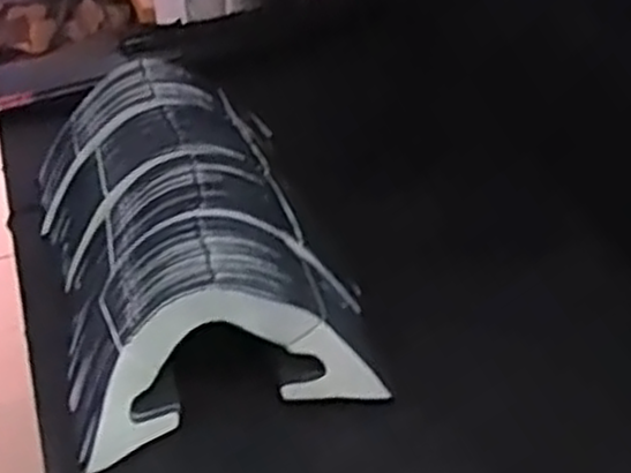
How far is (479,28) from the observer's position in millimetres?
1426

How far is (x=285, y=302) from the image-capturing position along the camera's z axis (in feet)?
2.215

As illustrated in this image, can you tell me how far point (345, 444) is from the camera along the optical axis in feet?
2.313

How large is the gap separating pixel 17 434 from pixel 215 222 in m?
1.166

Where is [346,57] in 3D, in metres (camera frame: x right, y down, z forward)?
(0.043, -0.273, 1.388)

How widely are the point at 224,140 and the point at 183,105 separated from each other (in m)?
0.081

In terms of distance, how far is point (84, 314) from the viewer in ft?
2.545

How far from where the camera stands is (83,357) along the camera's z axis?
0.734 m

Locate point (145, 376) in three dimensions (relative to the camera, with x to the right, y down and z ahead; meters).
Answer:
(-0.133, 0.110, 0.676)

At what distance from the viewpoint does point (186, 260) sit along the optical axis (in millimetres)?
695

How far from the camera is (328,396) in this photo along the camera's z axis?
0.708m

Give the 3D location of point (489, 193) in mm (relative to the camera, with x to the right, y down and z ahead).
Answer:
(167, -41, 898)

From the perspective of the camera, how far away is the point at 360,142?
1.469 m

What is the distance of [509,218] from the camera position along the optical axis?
88.4cm

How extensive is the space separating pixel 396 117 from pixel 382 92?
0.173ft

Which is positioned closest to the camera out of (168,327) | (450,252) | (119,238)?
(168,327)

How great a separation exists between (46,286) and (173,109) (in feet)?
0.723

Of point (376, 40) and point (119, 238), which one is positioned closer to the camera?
point (119, 238)

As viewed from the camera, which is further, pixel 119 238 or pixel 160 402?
pixel 119 238

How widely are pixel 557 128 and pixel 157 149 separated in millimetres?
373

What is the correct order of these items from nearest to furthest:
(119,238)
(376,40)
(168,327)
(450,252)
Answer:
(168,327) < (119,238) < (450,252) < (376,40)

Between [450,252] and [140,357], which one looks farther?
[450,252]
